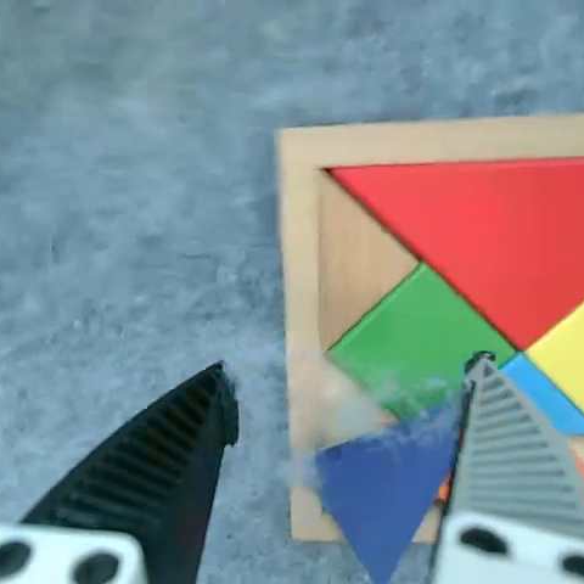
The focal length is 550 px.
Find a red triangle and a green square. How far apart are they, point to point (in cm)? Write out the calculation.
Red triangle: pixel (524, 236), depth ≈ 13.3 cm
Green square: pixel (408, 349), depth ≈ 14.2 cm
Gap in the image plane ≈ 3.8 cm
Depth gap = 14.2 − 13.3 = 0.9 cm
Straight-line distance = √(gap in the image plane² + depth gap²) = √(3.8² + 0.9²) = 3.9 cm
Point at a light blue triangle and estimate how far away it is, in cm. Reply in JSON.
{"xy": [562, 413], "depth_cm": 14.6}
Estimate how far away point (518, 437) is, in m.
0.095
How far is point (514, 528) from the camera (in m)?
0.074
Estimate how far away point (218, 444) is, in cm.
12.0
